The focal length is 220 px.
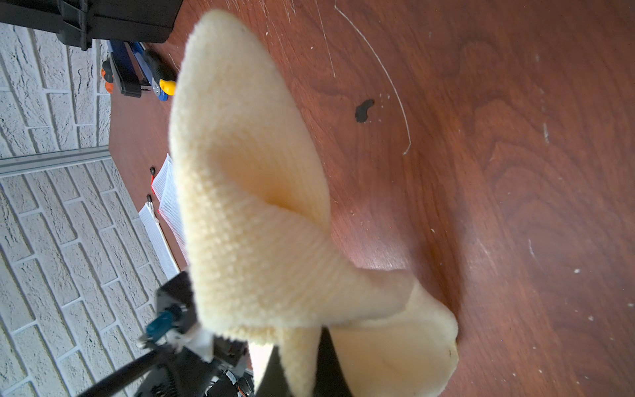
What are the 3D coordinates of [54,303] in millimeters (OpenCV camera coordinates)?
(-728, 289, 636)

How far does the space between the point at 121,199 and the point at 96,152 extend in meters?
0.169

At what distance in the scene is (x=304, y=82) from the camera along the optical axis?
196 millimetres

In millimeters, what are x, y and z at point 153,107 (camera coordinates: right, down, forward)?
(-289, -153, 415)

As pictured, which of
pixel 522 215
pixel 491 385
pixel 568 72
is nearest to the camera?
pixel 568 72

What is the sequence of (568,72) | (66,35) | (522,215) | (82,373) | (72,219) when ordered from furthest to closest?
(72,219) > (82,373) > (66,35) > (522,215) > (568,72)

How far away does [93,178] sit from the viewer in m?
0.791

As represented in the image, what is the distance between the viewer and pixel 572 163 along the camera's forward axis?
0.112 meters

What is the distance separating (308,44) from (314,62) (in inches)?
0.53

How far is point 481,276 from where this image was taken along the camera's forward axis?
0.153m

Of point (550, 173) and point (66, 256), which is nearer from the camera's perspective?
point (550, 173)

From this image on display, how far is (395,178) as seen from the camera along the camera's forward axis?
170 mm

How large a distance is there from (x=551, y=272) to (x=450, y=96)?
0.113 meters

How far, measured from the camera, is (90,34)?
24.5 cm

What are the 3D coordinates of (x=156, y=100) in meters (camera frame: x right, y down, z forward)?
(-0.273, -0.158, 0.398)

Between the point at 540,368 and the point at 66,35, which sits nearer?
the point at 540,368

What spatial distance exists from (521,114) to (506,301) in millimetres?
112

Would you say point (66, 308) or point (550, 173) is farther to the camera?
point (66, 308)

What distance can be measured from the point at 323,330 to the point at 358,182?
13.6 cm

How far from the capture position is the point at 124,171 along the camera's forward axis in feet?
2.290

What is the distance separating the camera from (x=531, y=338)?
0.478 feet

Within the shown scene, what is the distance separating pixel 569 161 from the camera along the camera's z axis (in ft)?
0.369

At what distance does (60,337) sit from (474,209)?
100.0cm
